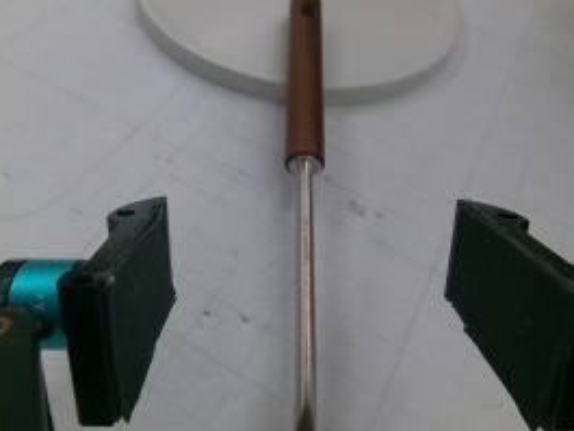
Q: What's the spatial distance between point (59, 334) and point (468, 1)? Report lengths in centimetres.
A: ~35.5 cm
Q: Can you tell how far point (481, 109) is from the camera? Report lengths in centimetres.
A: ~26.8 cm
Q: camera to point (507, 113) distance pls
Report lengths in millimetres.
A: ~269 mm
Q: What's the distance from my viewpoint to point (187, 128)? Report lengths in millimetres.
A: ~231 mm
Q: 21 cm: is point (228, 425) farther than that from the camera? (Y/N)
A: N
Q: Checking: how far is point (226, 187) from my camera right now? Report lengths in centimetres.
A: ~21.3 cm
